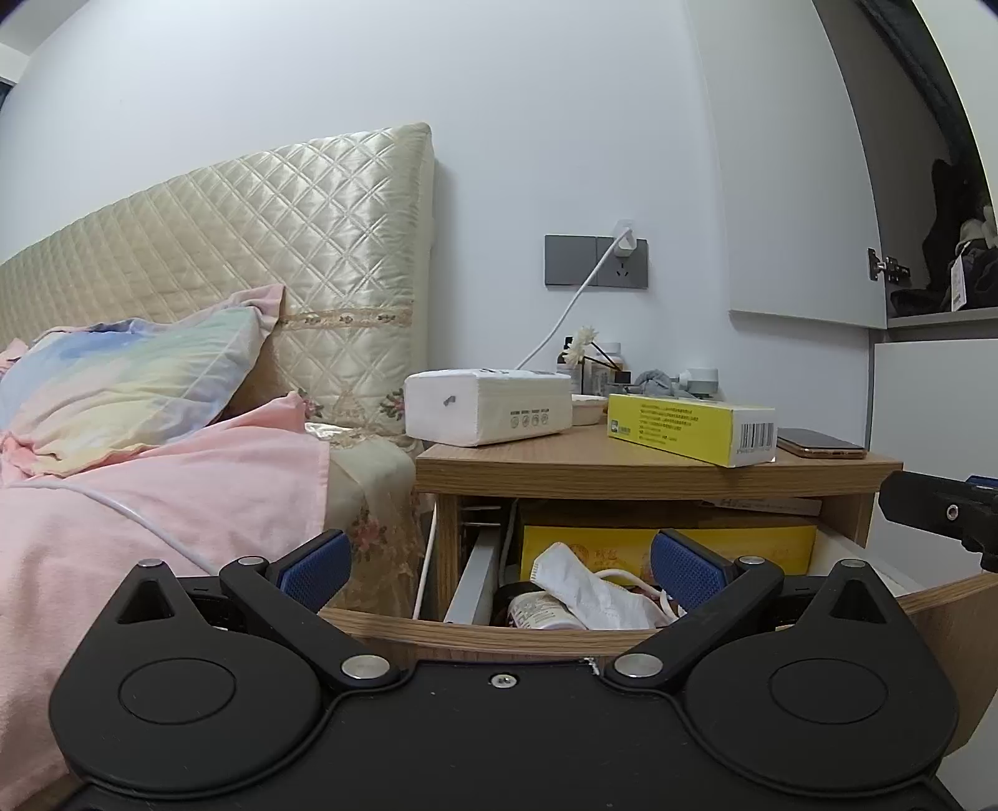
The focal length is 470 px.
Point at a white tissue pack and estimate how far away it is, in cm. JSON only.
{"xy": [486, 407], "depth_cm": 34.6}
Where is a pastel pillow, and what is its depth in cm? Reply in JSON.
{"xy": [125, 387], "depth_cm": 38.8}
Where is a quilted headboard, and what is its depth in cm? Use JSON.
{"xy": [262, 249], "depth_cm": 61.5}
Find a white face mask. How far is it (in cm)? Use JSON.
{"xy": [585, 584], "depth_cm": 30.3}
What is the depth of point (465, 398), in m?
0.347
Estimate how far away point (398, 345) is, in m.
0.631
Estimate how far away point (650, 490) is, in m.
0.296
